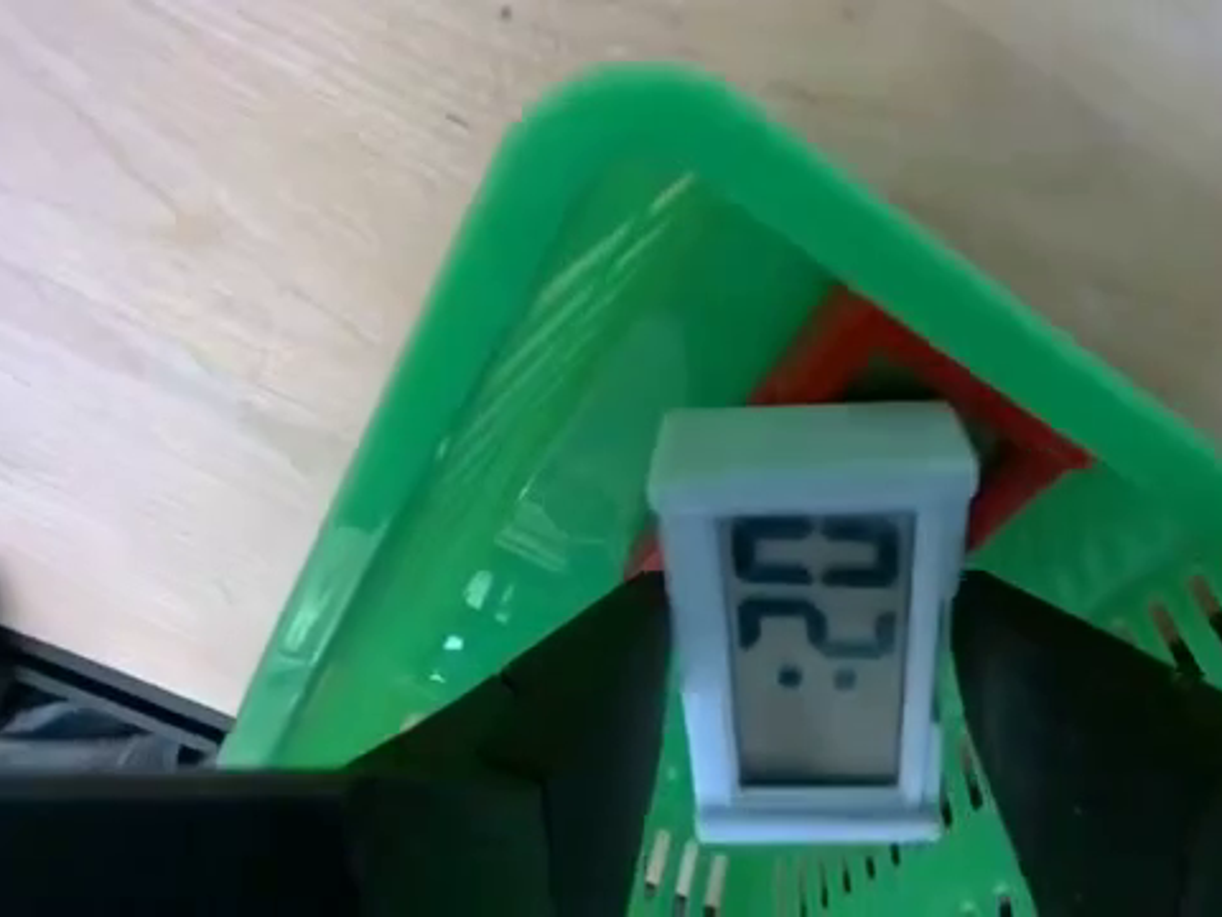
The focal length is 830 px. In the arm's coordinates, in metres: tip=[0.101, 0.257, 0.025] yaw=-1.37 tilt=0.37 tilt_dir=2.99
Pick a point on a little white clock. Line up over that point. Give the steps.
Little white clock: pixel (808, 625)
Spot straight below the gripper: (810, 599)
Gap right in the picture ≈ 0.000 m
Gap up in the picture ≈ 0.005 m, ignoring height (the point only appears below the landing spot because of the viewpoint)
Picture right, in the arm's axes = (cos(yaw), sin(yaw)) = (cos(-1.37), sin(-1.37)) = (0.199, -0.980)
Picture up, in the arm's axes = (-sin(yaw), cos(yaw)) = (0.980, 0.199)
Move = gap right × picture right + gap up × picture up = 0.000 × (0.199, -0.980) + 0.005 × (0.980, 0.199) = (0.005, 0.001) m
Target = tip + move = (0.101, 0.257) + (0.005, 0.001) = (0.106, 0.258) m
Distance to move = √(0.005² + 0.001²) = 0.005 m
Already lined up (within 0.02 m)? 0.005 < 0.02, so yes
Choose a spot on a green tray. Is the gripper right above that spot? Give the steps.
Green tray: pixel (551, 383)
Spot straight below the gripper: (810, 599)
Gap right in the picture ≈ -0.042 m
Gap up in the picture ≈ 0.012 m
Picture right, in the arm's axes = (cos(yaw), sin(yaw)) = (cos(-1.37), sin(-1.37)) = (0.199, -0.980)
Picture up, in the arm's axes = (-sin(yaw), cos(yaw)) = (0.980, 0.199)
Move = gap right × picture right + gap up × picture up = -0.042 × (0.199, -0.980) + 0.012 × (0.980, 0.199) = (0.003, 0.044) m
Target = tip + move = (0.101, 0.257) + (0.003, 0.044) = (0.104, 0.301) m
Distance to move = √(0.003² + 0.044²) = 0.044 m
Lined up (within 0.02 m)? 0.044 ≥ 0.02, so no
